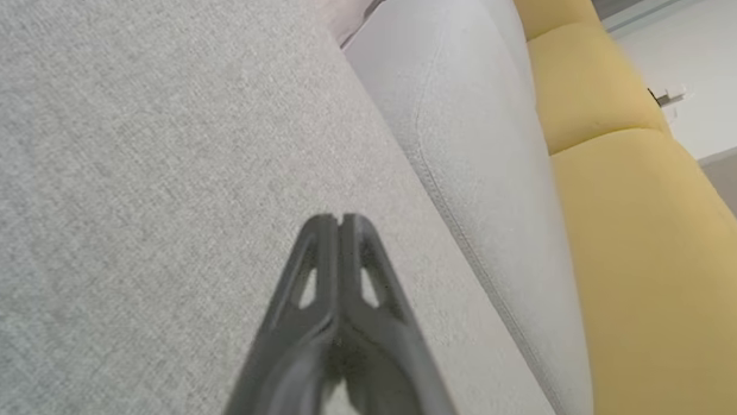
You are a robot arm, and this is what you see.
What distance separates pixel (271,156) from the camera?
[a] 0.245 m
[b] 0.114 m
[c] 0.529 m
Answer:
[a]
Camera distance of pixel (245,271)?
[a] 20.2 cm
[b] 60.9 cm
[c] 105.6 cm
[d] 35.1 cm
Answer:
[a]
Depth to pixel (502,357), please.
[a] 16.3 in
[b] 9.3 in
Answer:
[a]
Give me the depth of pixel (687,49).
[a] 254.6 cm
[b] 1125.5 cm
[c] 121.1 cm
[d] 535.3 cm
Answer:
[a]
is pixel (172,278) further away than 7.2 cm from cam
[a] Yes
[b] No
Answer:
[a]
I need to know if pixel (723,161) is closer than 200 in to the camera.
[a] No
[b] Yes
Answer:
[b]
